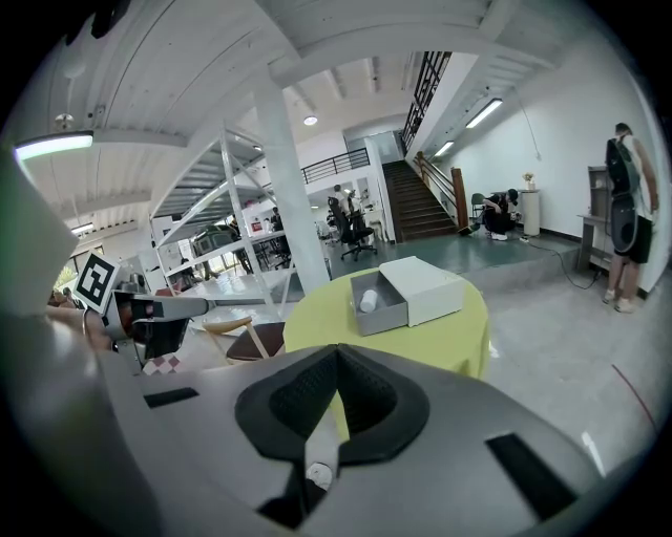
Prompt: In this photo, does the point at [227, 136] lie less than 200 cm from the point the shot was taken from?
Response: Yes

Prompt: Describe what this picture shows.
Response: A wide-angle view over a gripper shows a round table with a box on it in a large white-walled indoor space, with a staircase and a few people in the background.

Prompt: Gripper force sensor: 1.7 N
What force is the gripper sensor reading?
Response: 1.7 N

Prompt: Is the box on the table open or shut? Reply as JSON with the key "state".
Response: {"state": "open"}

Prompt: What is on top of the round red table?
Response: The table is yellow-green; a box is on it.

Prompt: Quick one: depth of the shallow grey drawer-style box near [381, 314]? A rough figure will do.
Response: 33 cm

